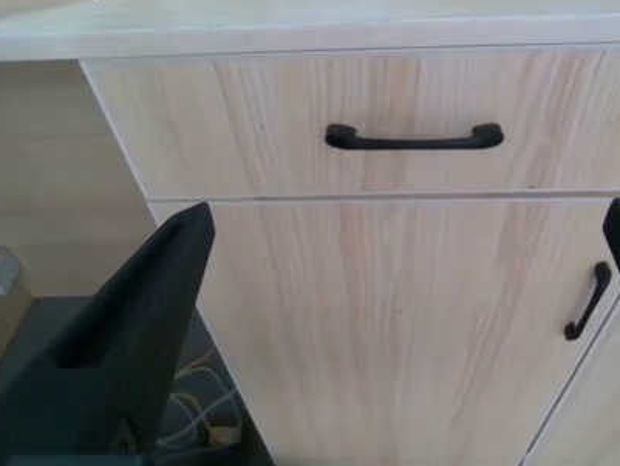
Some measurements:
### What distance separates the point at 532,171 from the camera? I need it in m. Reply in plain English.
The z-distance from the camera to the point at 532,171 is 0.416 m.

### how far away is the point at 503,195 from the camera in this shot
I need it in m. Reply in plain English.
The point at 503,195 lies at roughly 0.440 m from the camera.

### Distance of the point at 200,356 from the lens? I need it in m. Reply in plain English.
The point at 200,356 is at a depth of 1.256 m.

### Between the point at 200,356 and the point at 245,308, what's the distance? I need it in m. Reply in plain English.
Straight-line distance, the point at 200,356 to the point at 245,308: 0.740 m.

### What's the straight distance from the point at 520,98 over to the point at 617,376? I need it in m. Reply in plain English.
The estimated distance from the point at 617,376 to the point at 520,98 is 0.477 m.

